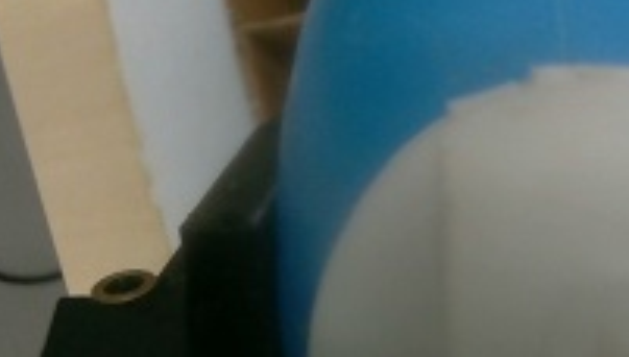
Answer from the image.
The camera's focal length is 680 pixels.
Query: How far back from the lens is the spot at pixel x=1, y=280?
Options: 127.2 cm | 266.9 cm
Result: 127.2 cm
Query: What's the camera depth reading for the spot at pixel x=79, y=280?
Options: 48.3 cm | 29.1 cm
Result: 48.3 cm
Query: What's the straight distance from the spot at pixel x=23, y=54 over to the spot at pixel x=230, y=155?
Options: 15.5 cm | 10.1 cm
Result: 15.5 cm
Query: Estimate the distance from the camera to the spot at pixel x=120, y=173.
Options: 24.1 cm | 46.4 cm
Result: 46.4 cm
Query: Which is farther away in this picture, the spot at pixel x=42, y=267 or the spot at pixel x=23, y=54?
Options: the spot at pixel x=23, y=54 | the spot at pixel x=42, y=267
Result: the spot at pixel x=42, y=267
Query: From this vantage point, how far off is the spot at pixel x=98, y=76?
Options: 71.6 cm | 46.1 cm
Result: 46.1 cm
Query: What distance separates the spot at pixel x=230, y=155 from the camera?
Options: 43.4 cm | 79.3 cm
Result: 43.4 cm
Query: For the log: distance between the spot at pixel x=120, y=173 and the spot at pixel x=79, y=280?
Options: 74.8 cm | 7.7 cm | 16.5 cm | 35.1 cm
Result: 7.7 cm
